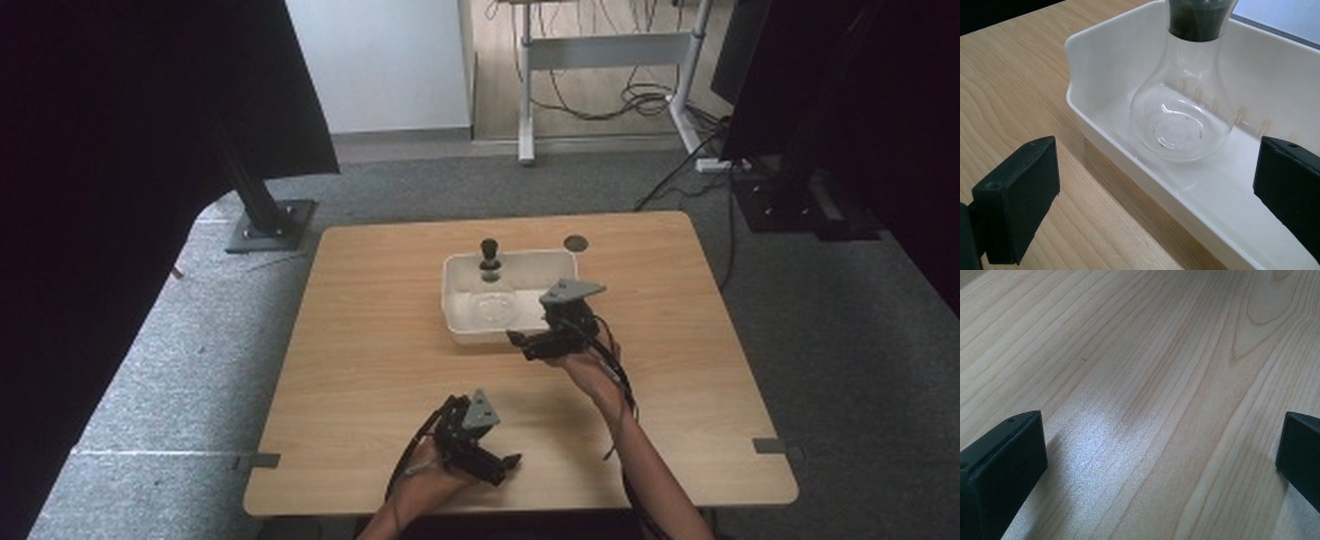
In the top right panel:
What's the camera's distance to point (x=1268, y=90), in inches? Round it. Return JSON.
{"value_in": 8}
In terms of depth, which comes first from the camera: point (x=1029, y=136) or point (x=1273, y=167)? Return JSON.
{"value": "point (x=1273, y=167)"}
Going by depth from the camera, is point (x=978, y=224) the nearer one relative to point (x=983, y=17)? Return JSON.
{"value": true}
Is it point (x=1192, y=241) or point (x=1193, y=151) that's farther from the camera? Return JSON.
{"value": "point (x=1193, y=151)"}
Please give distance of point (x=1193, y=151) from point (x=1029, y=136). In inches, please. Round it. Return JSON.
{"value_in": 6}
